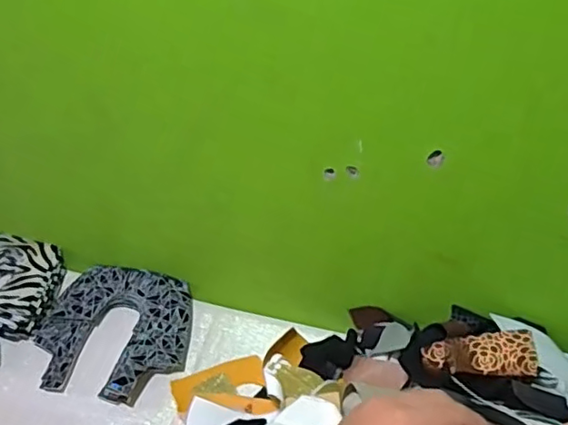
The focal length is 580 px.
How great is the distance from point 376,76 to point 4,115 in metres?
0.507

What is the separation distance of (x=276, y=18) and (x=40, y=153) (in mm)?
422

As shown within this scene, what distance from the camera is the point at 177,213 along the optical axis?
0.749 m

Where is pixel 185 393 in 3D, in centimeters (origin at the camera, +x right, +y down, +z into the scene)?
(-12.3, 22.5, 72.6)

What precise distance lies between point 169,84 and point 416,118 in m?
0.276

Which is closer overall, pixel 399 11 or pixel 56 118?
pixel 399 11

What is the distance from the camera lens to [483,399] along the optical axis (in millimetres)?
605

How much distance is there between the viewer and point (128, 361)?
71.8 cm

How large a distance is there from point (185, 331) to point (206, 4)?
0.429m

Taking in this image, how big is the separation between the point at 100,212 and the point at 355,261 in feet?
1.202

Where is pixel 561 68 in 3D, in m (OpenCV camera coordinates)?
(0.247, -0.129, 0.523)

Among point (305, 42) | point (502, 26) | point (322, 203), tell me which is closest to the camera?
point (502, 26)

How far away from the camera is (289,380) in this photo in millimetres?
618

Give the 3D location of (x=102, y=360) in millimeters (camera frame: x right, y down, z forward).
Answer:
(-237, 192, 750)

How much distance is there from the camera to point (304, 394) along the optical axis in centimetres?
60.3

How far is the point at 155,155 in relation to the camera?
0.708m

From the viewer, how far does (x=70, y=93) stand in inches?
27.69

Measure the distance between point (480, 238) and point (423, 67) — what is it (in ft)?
0.685

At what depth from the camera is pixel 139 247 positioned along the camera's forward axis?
0.814 metres

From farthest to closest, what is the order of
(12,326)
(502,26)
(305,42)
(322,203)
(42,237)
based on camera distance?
(42,237)
(12,326)
(322,203)
(305,42)
(502,26)

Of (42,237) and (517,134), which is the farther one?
(42,237)

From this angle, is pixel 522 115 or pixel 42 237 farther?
pixel 42 237

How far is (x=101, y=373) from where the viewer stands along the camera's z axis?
29.04 inches
